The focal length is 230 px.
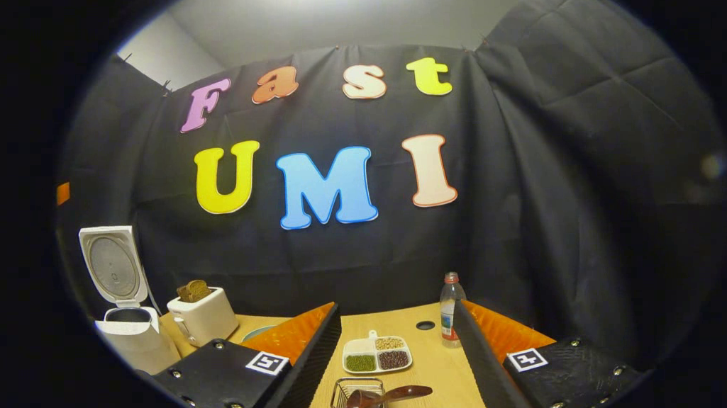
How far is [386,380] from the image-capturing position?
0.330 metres

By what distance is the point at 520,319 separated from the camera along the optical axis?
55.1cm

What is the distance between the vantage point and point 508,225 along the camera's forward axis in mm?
664

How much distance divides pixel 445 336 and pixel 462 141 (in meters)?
0.780

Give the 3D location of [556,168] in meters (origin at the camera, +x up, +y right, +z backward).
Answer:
(0.135, 0.596, -0.512)

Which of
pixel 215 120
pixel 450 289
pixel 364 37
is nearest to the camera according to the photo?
pixel 450 289

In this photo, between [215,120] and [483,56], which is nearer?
[483,56]

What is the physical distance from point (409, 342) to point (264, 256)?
62.8cm

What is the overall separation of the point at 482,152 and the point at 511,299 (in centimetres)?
63.0

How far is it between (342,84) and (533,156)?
0.861 meters

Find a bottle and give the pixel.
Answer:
(449, 309)

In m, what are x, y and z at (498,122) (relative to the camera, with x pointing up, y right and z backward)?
(0.375, 0.525, -0.732)

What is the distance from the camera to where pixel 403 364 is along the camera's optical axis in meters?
0.371

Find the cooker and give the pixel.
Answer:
[125, 318]

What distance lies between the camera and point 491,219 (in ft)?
2.320

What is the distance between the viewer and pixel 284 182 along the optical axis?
2.769 feet

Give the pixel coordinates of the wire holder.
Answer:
[360,404]

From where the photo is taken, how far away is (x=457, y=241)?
0.759 meters

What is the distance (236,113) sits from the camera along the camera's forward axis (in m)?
0.900

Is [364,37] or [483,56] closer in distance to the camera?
[483,56]
